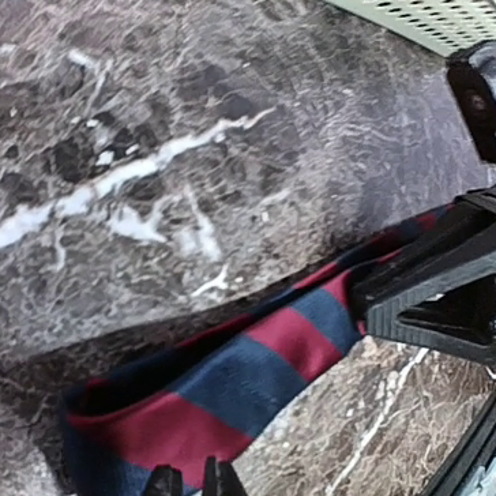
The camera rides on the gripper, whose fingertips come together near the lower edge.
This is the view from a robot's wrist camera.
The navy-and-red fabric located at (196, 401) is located 3.6 centimetres from the end effector's fingertips.
